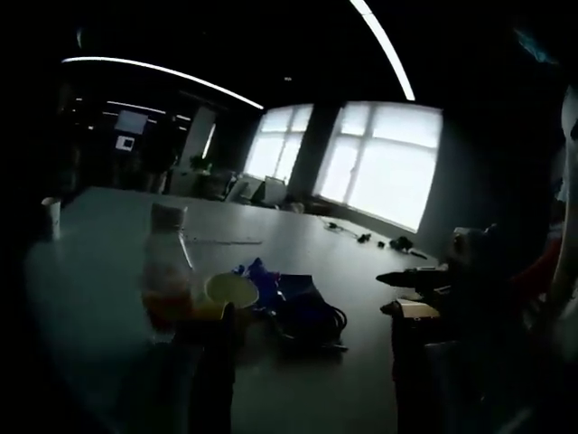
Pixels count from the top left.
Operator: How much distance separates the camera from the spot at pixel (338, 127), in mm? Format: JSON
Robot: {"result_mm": 2927}
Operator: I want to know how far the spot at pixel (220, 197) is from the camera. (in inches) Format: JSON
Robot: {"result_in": 111.8}
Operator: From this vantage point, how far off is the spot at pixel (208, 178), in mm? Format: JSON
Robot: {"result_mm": 2790}
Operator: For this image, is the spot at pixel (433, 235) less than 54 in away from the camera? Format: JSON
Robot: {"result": false}
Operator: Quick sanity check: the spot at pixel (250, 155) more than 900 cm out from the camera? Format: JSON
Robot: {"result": false}
